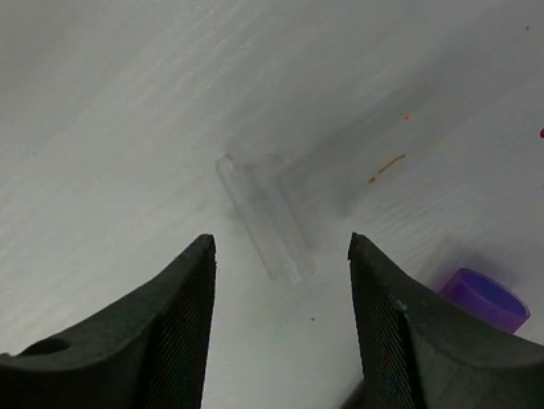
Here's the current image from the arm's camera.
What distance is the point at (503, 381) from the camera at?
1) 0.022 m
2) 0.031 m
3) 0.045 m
3
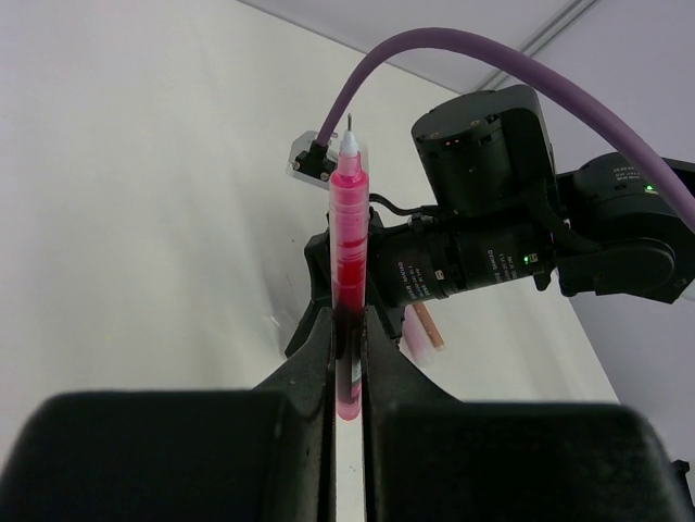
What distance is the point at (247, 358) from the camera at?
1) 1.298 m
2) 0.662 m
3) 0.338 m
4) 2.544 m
3
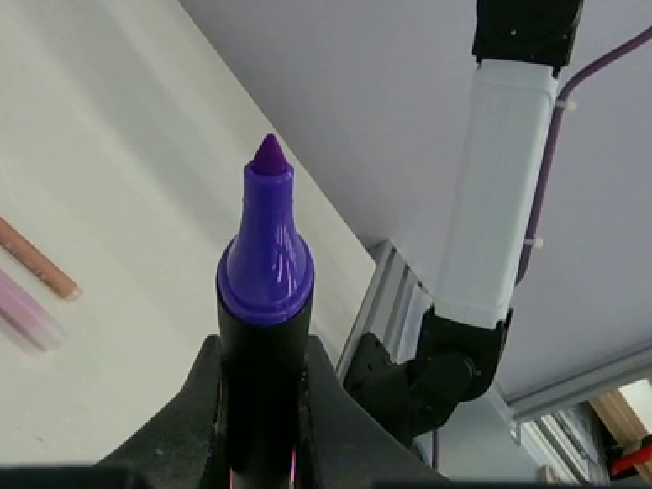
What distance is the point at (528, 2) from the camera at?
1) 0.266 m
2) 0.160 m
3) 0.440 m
3
